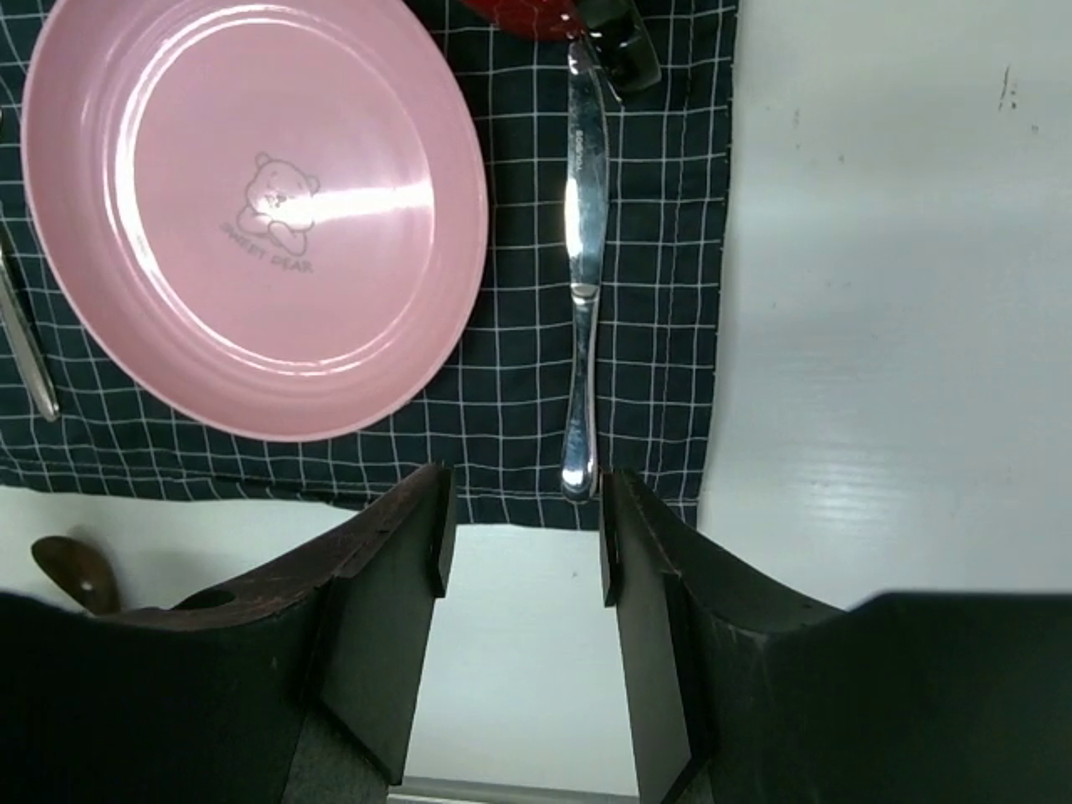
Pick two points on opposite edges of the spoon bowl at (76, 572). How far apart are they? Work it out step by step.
Physical size: about 2.9 cm
Edges: (63, 590), (101, 552)
Apparent size = sqrt((101 - 63)^2 + (590 - 552)^2) = 54 px
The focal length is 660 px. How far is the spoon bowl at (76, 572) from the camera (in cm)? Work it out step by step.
Distance = focal length * physical size / apparent size = 660 * 2.9 / 54 = 35.4 cm
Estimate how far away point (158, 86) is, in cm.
27.0
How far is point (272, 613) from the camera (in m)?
0.068
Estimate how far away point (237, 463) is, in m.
0.327
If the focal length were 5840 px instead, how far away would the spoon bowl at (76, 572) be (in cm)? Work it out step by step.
Distance = focal length * physical size / apparent size = 5840 * 2.9 / 54 = 313.6 cm
